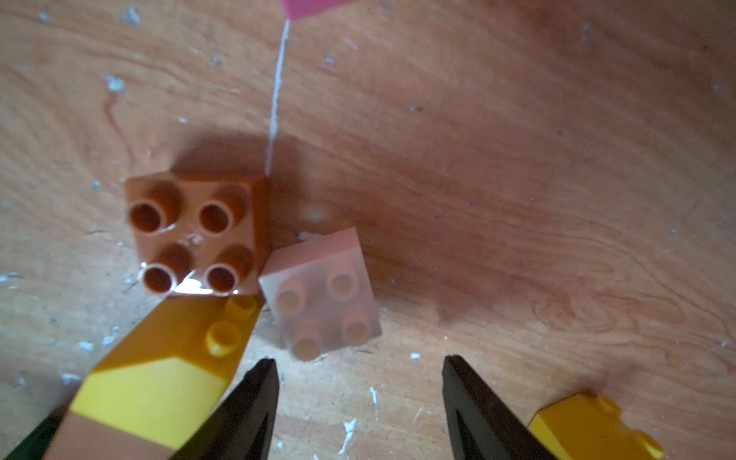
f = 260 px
Input: Distance from camera to pixel column 577, row 387: does it exceed 2 inches?
a. Yes
b. No
Output: a
Input: Distance from camera to pixel column 354, row 432: does it exceed 9 inches?
a. No
b. Yes
Output: a
Input: Distance from camera to pixel column 77, row 69: does it exceed 7 inches?
a. No
b. Yes
Output: a
Input: Distance from camera to pixel column 510, row 145: does it exceed 7 inches?
a. Yes
b. No
Output: b
Input: Distance from camera to pixel column 116, row 169: does it exceed 7 inches?
a. Yes
b. No
Output: b
Input: Distance from camera to pixel column 357, row 32: does it exceed 1.5 inches?
a. Yes
b. No
Output: a
